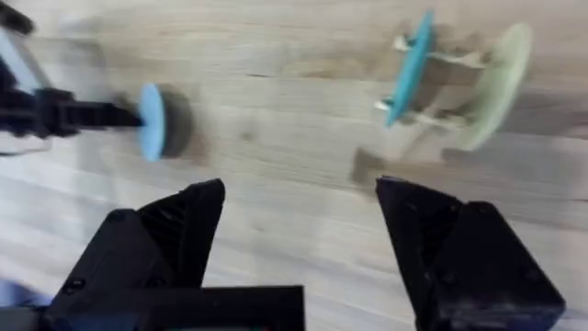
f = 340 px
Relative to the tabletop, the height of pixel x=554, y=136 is 0.0 centimetres.
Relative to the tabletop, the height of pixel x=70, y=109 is 9.9 centimetres.
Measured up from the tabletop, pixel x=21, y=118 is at 12.8 centimetres.
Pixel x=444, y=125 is 1.5 centimetres above the tabletop.
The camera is 40.6 centimetres above the tabletop.
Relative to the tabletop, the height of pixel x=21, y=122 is 12.8 centimetres.
